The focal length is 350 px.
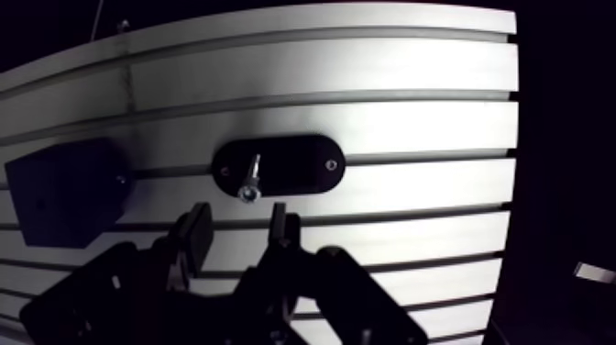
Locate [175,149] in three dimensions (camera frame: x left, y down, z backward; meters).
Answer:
(0.106, -0.027, -0.275)

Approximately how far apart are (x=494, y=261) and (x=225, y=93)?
11.34 inches

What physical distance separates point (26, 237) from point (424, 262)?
359mm

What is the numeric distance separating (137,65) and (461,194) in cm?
29.4

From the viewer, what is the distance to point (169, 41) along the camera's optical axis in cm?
25.0

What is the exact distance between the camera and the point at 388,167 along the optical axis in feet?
0.905

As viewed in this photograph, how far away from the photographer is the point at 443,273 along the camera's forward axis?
0.997 ft

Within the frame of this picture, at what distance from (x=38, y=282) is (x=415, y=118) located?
45.3 cm

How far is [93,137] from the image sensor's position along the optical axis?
0.901ft

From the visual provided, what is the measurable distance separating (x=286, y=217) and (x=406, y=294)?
20.1 cm

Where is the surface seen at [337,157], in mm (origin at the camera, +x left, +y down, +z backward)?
(-25, -18, -260)

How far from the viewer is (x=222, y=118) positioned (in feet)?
0.878

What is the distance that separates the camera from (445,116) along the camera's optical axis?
262 millimetres

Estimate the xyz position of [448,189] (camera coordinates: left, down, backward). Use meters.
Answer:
(-0.122, 0.006, -0.280)

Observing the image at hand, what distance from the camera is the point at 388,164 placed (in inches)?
10.84

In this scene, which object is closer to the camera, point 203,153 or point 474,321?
point 203,153

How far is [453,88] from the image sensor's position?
25.5 cm

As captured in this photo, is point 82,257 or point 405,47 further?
point 82,257

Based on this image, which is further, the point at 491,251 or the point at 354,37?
the point at 491,251

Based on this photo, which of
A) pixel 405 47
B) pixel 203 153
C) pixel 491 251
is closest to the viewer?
pixel 405 47

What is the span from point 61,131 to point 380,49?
29.6 centimetres

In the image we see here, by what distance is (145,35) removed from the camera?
0.248 metres

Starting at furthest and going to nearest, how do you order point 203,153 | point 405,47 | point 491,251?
point 491,251, point 203,153, point 405,47
